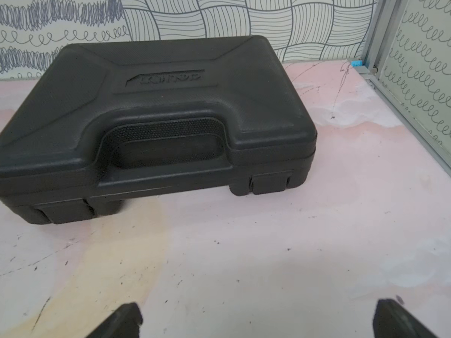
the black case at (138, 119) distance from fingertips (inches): 6.9
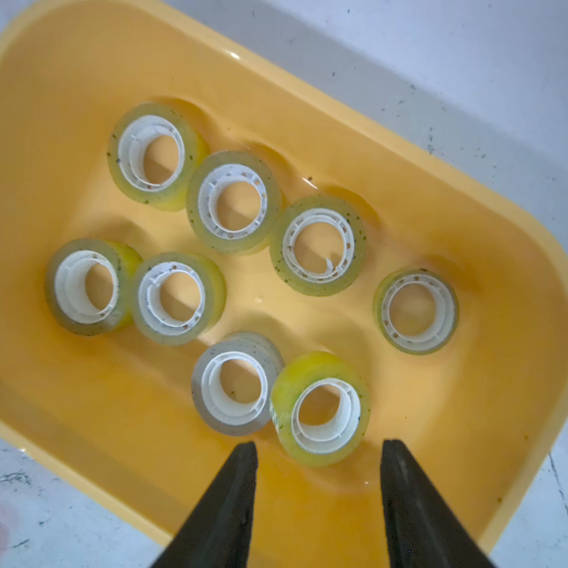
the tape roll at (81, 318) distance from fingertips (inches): 5.9
